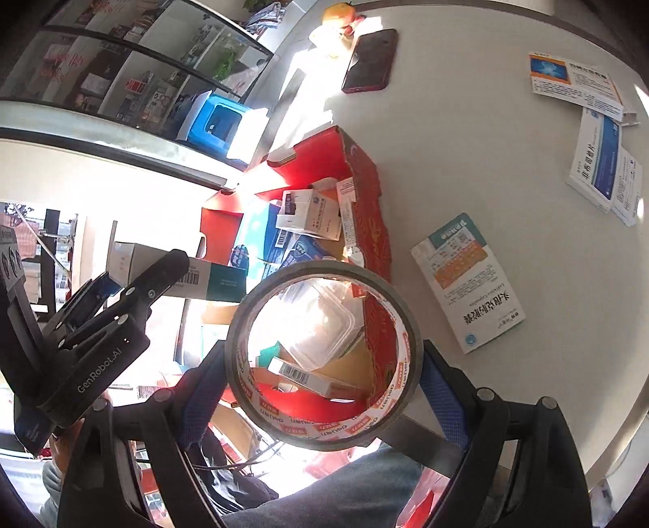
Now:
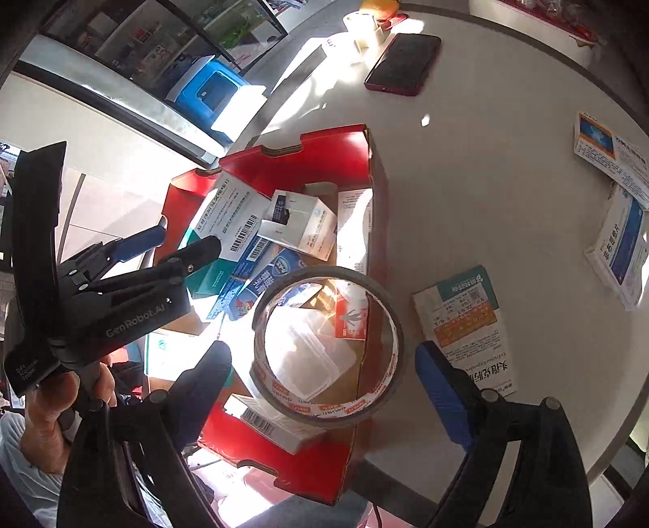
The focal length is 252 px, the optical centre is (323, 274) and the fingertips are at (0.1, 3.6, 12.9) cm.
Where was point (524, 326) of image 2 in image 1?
[515, 256]
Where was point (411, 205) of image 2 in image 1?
[398, 178]
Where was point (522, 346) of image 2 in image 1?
[518, 274]
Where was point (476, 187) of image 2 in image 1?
[450, 148]
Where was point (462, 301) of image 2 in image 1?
[452, 245]
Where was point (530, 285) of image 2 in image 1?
[512, 218]
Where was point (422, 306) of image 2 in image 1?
[420, 257]
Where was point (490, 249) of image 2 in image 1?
[472, 195]
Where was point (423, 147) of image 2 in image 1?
[401, 127]
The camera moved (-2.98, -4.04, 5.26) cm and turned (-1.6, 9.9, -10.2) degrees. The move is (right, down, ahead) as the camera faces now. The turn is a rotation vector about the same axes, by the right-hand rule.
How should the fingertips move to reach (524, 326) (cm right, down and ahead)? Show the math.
In image 1: (515, 256)
Lens distortion: too large to triangulate
Depth by eye ≈ 17.2 cm
Right of the camera ≈ 18.4 cm
Down from the camera ≈ 4.8 cm
From the fingertips = (right, down, depth) - fingertips = (18.4, 4.8, 17.2) - (0.1, 3.6, 12.9) = (18.3, 1.2, 4.3) cm
Between the fingers? no
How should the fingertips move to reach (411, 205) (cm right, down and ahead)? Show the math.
In image 1: (398, 178)
Lens distortion: small
Corrected for the turn = (398, 178) rotated by (1.6, -9.9, 10.2) degrees = (369, 185)
Shift in x = 369 - 411 = -42 px
Pixels from centre = 369 - 323 = 46 px
Depth = (focal length * move right - pixels from centre * move ahead) / shift = (252 * (-2.98) - 46 * 5.26) / (-42) = (-750.96 - 241.96) / (-42) = -992.92 / (-42) = 23.6 cm
Right of the camera ≈ 8.9 cm
Down from the camera ≈ -6.9 cm
From the fingertips = (right, down, depth) - fingertips = (8.9, -6.9, 23.6) - (0.1, 3.6, 12.9) = (8.8, -10.5, 10.7) cm
Between the fingers? no
